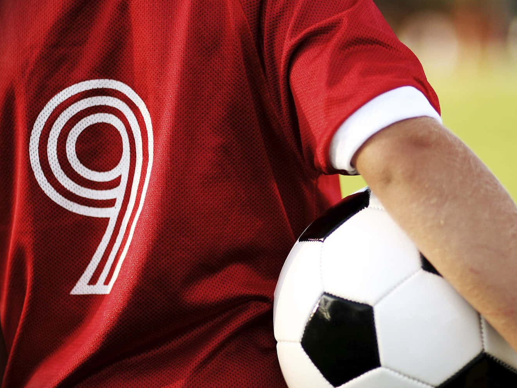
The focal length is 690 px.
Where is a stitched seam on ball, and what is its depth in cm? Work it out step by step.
Position in the image: (396, 286)
Endpoints: (374, 304), (420, 268)
Span in the image = sqrt((420 - 374)**2 + (304 - 268)**2) = 58 px
True span ~ 4.7 cm
Depth = focal length * true span / span in the image = 690 * 4.7 / 58 = 55.9 cm
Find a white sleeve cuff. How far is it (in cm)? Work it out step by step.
Position in the image: (376, 122)
Endpoints: (329, 155), (421, 92)
Span in the image = sqrt((421 - 329)**2 + (155 - 92)**2) = 112 px
True span ~ 7.8 cm
Depth = focal length * true span / span in the image = 690 * 7.8 / 112 = 48.1 cm
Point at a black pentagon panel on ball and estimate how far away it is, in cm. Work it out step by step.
Position in the image: (336, 216)
Endpoints: (300, 241), (368, 192)
Span in the image = sqrt((368 - 300)**2 + (241 - 192)**2) = 84 px
True span ~ 7.3 cm
Depth = focal length * true span / span in the image = 690 * 7.3 / 84 = 60.0 cm
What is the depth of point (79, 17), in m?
0.56
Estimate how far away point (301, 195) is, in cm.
61.2
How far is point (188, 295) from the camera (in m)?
0.56
